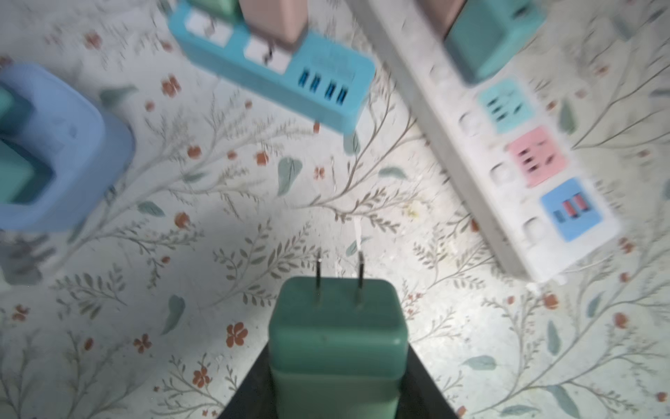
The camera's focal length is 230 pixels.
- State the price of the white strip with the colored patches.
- The photo can't tell what the white strip cost.
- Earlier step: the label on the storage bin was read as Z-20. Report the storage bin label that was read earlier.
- Z-20
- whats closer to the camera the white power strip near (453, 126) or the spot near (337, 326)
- the spot near (337, 326)
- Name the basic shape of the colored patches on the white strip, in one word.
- Square
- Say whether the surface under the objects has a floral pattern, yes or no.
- Yes, it has a floral pattern.
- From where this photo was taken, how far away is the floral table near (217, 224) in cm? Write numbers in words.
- nineteen centimetres
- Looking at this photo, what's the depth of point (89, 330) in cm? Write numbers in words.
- seventeen centimetres
